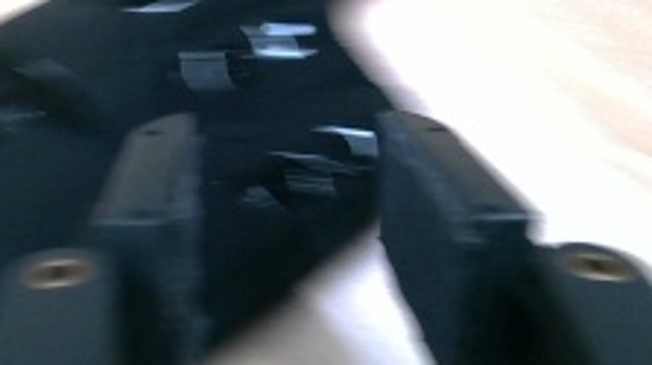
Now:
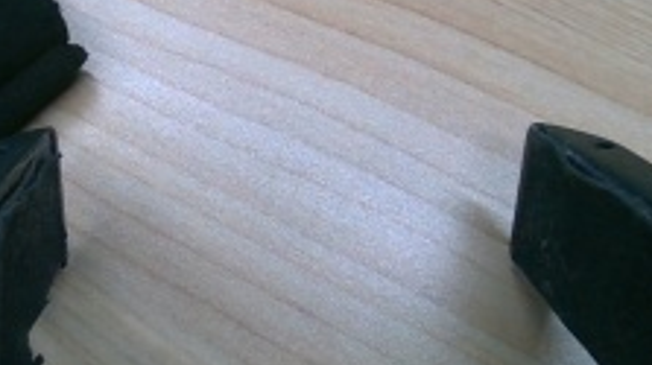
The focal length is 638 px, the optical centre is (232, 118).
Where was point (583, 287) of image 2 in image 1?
on the gripper
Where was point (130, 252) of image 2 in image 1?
hidden
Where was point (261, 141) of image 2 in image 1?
hidden
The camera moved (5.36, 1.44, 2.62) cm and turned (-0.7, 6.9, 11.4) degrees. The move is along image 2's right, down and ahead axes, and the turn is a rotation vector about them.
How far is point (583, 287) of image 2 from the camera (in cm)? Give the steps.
In image 1: it moves with the camera, so can't triangulate
Estimated depth ≈ 7.5 cm
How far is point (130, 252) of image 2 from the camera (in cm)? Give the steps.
In image 1: hidden, so can't triangulate
Estimated depth ≈ 10.5 cm
